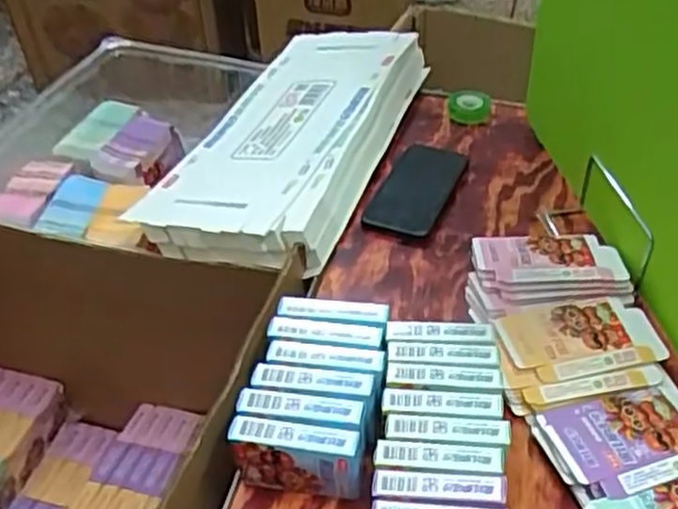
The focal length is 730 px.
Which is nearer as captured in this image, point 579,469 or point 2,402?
point 579,469

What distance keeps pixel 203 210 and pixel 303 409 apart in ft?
1.08

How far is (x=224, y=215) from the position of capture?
2.597ft

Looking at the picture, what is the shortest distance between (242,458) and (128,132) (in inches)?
26.39

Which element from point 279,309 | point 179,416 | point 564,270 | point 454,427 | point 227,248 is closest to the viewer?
point 454,427

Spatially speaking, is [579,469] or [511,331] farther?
[511,331]

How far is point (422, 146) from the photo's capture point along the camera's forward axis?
913mm

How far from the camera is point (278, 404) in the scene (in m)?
0.56

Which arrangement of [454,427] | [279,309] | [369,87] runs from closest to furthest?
[454,427]
[279,309]
[369,87]

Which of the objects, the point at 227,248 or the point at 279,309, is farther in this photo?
the point at 227,248

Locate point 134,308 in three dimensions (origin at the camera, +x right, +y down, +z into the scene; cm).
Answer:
(-22.2, 6.3, 85.4)

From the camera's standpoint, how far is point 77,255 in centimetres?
79.4

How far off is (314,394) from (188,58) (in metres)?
0.77

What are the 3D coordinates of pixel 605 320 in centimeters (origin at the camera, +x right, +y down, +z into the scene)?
(25.4, 6.1, 66.6)

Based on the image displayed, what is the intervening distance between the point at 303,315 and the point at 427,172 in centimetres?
31.5

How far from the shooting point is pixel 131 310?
0.86 m

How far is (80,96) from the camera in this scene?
1102 millimetres

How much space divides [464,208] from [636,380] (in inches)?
11.75

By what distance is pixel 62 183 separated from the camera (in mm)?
1000

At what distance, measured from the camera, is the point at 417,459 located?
50.7cm

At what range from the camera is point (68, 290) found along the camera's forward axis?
2.806 ft

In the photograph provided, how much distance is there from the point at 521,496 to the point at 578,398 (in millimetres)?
105

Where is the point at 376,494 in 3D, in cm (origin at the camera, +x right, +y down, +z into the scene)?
(2.5, 16.4, 48.9)
